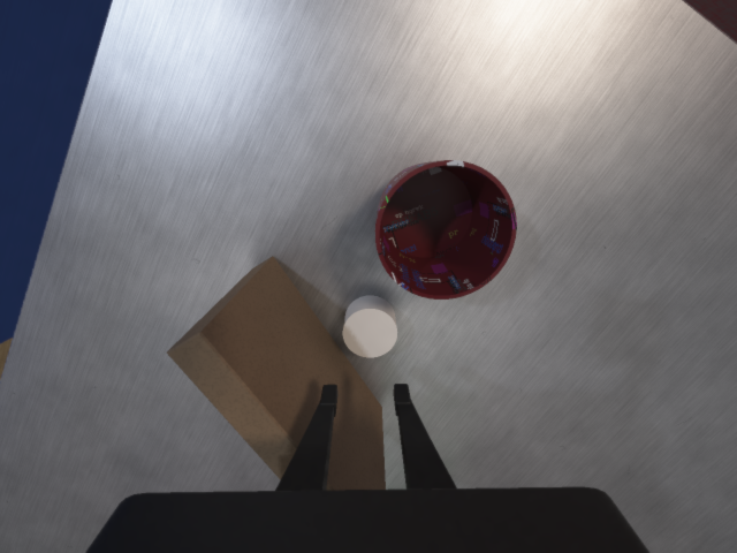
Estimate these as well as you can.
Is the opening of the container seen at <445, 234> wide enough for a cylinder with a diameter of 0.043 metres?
Yes

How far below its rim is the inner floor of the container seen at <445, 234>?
0.061 metres

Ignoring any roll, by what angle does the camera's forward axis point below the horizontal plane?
71 degrees

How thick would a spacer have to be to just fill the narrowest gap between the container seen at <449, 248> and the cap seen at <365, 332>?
0.032 metres

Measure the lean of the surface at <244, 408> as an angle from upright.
90 degrees

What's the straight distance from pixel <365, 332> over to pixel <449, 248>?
0.076 metres

